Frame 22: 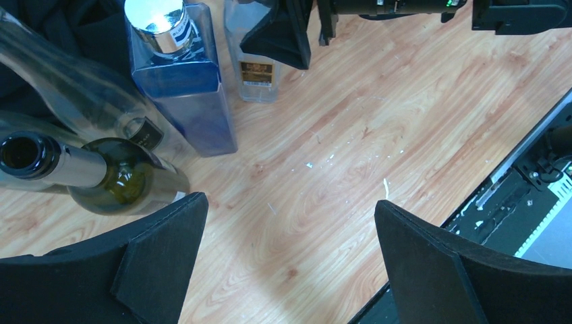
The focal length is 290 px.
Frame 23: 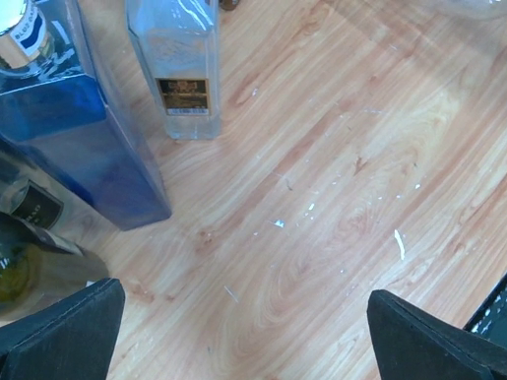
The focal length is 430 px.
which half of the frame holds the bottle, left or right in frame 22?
left
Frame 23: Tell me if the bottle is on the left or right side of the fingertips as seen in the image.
left
